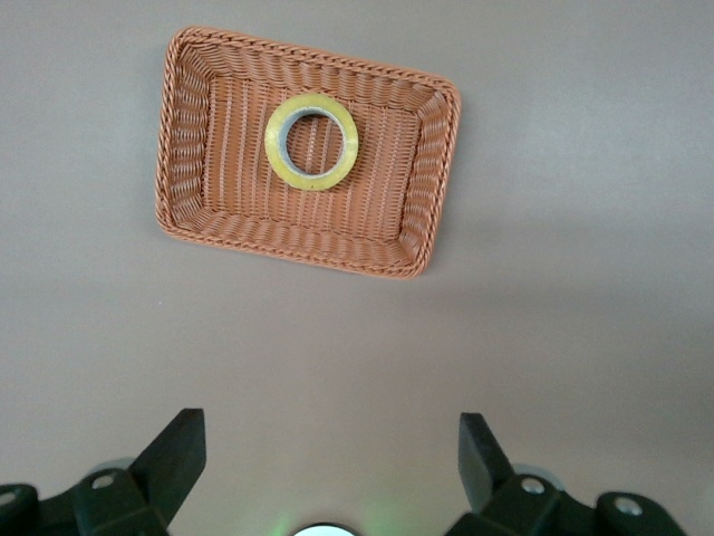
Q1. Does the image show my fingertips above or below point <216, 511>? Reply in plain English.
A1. The fingertips appear above point <216, 511> in the image.

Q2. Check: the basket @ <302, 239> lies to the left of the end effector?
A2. Yes

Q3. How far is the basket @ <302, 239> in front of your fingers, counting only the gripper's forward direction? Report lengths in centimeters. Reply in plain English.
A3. Only counting the approach direction, the basket @ <302, 239> is forward of the fingertip plane by 40.8 cm.

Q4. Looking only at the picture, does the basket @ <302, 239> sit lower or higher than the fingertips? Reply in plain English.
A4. In the picture, the basket @ <302, 239> appears higher than the fingertips.

